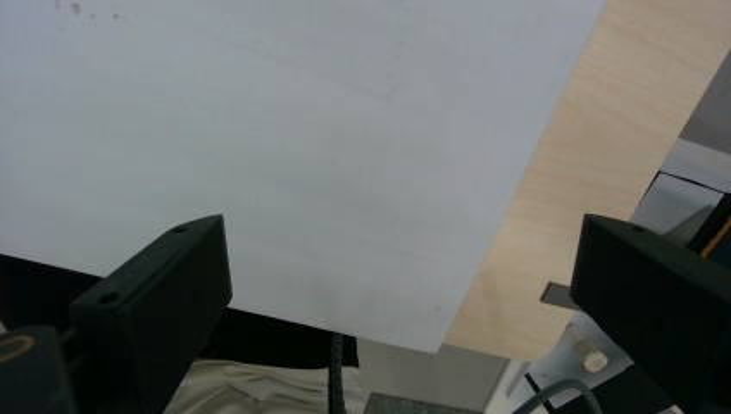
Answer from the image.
Find a white sheet. Give the pixel, then the depth in metres. Not visible? Then just say "N/A".
302,147, 0.300 meters
Is the surface at 657,219 more in the foreground than the surface at 624,156?
nope
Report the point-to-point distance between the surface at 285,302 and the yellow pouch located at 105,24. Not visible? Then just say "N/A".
N/A
